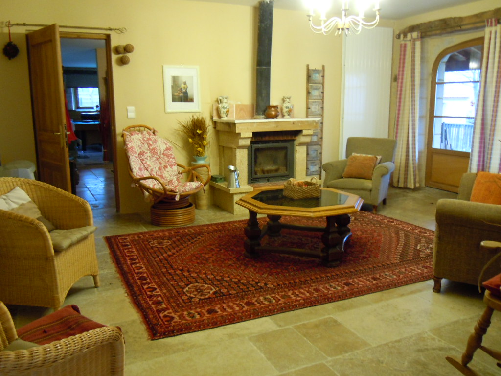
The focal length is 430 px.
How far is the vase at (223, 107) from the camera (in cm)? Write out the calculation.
Endpoints: (223, 96), (223, 118)
Real size ≈ 28.8 cm
Size in pixels = 118 - 96 = 22 px
Distance from the camera = focal length * real size / size in pixels = 430 * 28.8 / 22 = 562.9 cm
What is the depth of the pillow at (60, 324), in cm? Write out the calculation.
Endpoints: (17, 332), (104, 325)
Real size ≈ 34.0 cm
Size in pixels = sqrt((104 - 17)^2 + (332 - 325)^2) = 87 px
Distance from the camera = focal length * real size / size in pixels = 430 * 34.0 / 87 = 168.0 cm
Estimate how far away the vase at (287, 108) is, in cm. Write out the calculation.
Endpoints: (286, 96), (286, 118)
Real size ≈ 29.7 cm
Size in pixels = 118 - 96 = 22 px
Distance from the camera = focal length * real size / size in pixels = 430 * 29.7 / 22 = 580.5 cm
